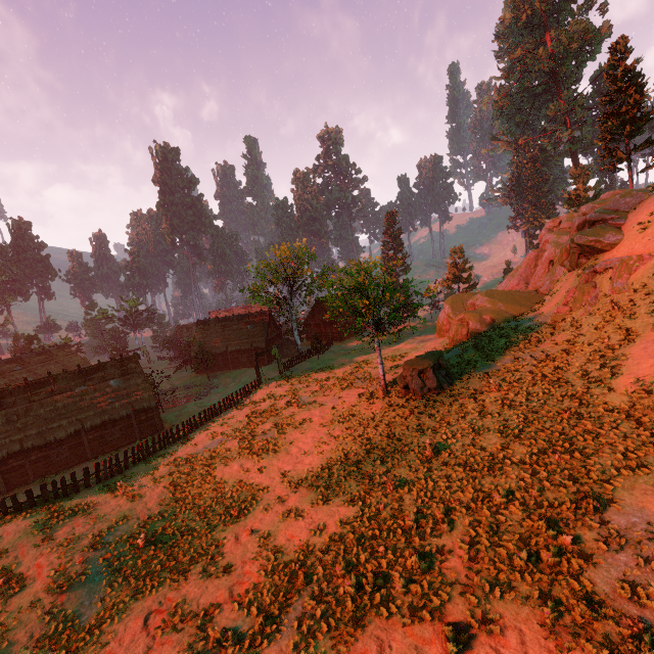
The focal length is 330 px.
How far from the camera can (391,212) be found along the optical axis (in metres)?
71.1

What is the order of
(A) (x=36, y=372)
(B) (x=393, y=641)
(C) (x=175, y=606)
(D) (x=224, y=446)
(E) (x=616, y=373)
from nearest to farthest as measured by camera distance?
(B) (x=393, y=641) → (C) (x=175, y=606) → (E) (x=616, y=373) → (D) (x=224, y=446) → (A) (x=36, y=372)

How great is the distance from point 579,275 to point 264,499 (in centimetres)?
2673

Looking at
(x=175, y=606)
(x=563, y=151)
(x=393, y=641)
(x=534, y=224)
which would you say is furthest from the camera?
(x=563, y=151)

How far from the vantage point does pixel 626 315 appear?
18.4 metres

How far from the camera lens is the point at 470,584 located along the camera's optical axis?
32.0 ft

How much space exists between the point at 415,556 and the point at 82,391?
3302 cm

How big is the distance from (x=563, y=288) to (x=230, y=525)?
2899 cm

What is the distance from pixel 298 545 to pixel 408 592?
17.3 feet

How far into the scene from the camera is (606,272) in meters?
21.7

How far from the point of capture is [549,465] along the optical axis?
1255 centimetres

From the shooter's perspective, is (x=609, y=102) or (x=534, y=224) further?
(x=534, y=224)

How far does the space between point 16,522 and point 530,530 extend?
23.6 meters

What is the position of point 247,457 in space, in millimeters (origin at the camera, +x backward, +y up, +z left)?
(-21938, -8741, 5313)

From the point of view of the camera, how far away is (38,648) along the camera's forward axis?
1138cm

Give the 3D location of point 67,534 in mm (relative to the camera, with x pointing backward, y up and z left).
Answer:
(-15984, -10165, 12663)

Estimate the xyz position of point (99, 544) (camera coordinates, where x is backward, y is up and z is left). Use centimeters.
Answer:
(-1525, -1013, 1060)

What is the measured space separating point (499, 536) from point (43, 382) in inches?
1474

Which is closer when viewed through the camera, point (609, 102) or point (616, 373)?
point (616, 373)

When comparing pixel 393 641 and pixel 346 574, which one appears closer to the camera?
pixel 393 641

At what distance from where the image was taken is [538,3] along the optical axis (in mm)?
60219

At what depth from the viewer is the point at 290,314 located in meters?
45.8

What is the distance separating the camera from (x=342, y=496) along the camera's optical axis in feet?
51.9
